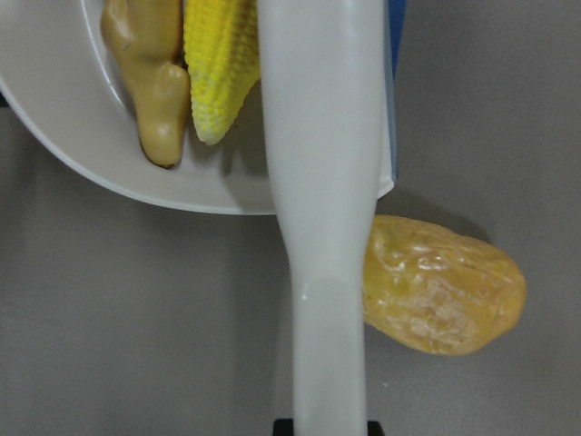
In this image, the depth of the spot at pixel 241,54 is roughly 7.2 inches.
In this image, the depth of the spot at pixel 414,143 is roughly 8.5 inches.
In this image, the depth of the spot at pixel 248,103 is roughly 8.7 inches.
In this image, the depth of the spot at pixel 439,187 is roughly 8.6 inches.
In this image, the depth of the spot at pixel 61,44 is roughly 8.1 inches.
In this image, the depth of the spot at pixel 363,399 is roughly 5.0 inches.
